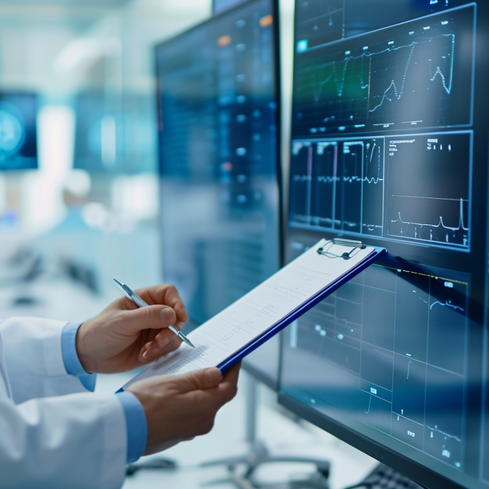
Operator: What's the depth of the spot at (417, 241) in this frame?
Robot: 74.6 cm
Operator: how about the blue shirt cuff at (133, 425), is it farther than 40 cm from the camera
Robot: Yes
Operator: What's farther from the viewpoint: the blue clipboard at (302, 309) or the pen at (145, 305)?
Robot: The pen
Operator: Is it more than 40 cm from the camera to the clipboard at (269, 307)?
Robot: Yes
